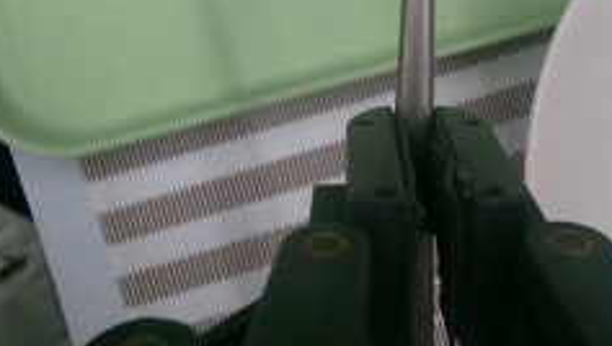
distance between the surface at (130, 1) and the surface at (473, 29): 11.8 centimetres.
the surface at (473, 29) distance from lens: 18.7 centimetres.
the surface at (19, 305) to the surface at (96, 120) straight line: 18.5 centimetres.
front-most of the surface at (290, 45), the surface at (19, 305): The surface at (290, 45).
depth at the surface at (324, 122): 19.5 centimetres.
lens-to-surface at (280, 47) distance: 19.1 centimetres.
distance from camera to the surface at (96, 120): 19.6 centimetres.
